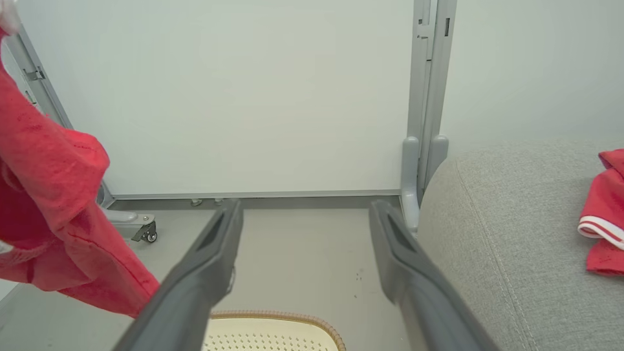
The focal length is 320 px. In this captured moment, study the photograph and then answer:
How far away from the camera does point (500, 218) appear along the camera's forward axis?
380 millimetres

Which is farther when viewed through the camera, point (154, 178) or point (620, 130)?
point (154, 178)

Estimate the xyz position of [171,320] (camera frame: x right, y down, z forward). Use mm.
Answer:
(-30, 31, 64)

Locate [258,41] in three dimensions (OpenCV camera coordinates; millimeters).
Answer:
(-125, -308, 728)

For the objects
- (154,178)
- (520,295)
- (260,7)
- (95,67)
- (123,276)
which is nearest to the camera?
(123,276)

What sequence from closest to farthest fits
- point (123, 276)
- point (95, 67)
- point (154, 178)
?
point (123, 276), point (95, 67), point (154, 178)

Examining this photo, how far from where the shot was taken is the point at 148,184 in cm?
98.1

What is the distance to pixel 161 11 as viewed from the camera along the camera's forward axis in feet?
2.329

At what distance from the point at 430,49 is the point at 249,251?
25.87 inches

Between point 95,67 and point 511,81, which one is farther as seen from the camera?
point 95,67

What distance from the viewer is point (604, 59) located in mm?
668

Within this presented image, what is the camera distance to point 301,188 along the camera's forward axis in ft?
3.035

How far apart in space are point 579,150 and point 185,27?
2.570 feet

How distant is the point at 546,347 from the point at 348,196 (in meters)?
0.762

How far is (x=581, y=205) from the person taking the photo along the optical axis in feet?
1.166

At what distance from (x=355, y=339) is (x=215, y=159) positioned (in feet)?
1.954

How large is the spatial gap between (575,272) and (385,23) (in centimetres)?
57.4

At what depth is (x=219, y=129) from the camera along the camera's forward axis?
2.797ft

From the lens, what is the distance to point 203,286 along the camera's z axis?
0.077m

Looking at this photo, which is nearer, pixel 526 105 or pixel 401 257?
pixel 401 257

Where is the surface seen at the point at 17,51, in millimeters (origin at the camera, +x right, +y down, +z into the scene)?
(-762, -323, 753)

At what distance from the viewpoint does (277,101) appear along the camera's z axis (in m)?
0.796

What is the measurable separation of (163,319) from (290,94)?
0.756 meters
